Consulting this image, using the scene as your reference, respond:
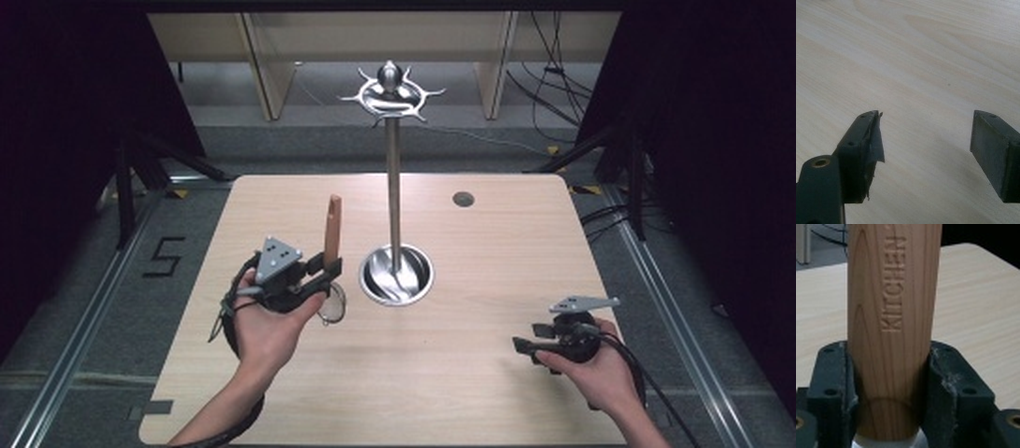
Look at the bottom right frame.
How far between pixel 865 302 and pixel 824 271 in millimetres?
463

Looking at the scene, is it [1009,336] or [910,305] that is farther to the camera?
[1009,336]

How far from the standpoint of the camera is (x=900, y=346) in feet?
0.301

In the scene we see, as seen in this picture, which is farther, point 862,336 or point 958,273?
point 958,273

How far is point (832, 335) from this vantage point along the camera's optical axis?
1.345 feet

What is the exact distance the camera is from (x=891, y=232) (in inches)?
3.35

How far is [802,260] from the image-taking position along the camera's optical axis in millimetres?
1850

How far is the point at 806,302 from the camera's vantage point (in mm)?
451

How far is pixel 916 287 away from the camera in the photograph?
0.295 feet

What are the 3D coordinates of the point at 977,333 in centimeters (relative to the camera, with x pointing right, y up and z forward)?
(9.2, 0.3, 47.8)

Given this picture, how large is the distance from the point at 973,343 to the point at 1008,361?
1.88 inches

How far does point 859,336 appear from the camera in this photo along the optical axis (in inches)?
3.62

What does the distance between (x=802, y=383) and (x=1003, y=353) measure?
0.258 metres

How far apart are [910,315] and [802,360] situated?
30.1cm

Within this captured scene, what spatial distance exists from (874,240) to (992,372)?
1.176 ft

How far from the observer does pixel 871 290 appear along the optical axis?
8.8cm

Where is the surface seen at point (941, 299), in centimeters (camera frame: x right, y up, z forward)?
(4.8, 5.5, 52.9)

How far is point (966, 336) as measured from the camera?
46.6 centimetres

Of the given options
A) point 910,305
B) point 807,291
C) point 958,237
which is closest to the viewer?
point 910,305

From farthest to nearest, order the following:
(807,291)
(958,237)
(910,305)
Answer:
(958,237), (807,291), (910,305)

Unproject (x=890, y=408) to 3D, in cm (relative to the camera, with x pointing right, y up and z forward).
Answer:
(-0.5, -2.0, 9.5)

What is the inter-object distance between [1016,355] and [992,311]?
9.6 cm
